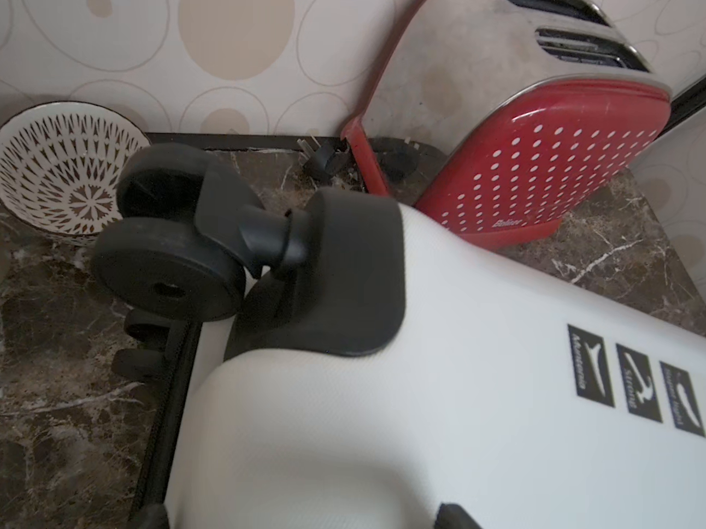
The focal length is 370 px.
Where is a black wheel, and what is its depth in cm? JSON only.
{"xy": [158, 265], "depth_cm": 11.4}
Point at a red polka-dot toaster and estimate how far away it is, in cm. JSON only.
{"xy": [515, 89], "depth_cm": 28.1}
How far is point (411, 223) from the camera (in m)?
0.13
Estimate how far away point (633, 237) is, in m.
0.59
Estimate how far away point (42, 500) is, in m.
0.25
